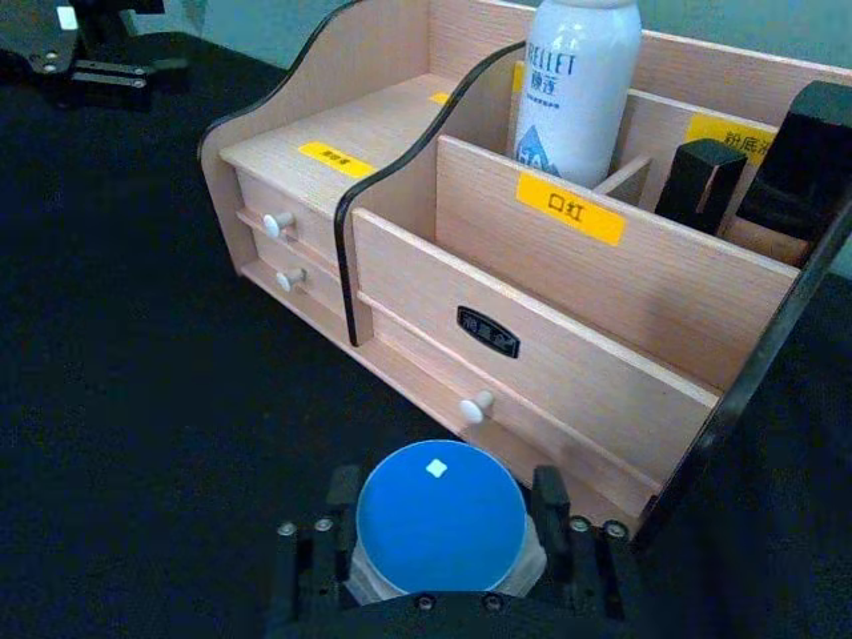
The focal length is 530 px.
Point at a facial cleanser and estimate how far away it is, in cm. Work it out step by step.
Location: (575, 80)
Edges: (525, 72), (626, 97)
Size in pixels = √((626 − 525)² + (97 − 72)²) = 104 px
Real size ≈ 4.3 cm
Depth = focal length × real size ÷ size in pixels = 530 × 4.3 ÷ 104 = 21.9 cm
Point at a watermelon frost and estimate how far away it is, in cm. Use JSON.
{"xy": [442, 517], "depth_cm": 14.6}
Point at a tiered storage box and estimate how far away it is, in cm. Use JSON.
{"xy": [401, 266], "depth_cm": 22.4}
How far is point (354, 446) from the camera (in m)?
0.247
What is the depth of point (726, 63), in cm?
24.8
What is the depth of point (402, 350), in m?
0.275
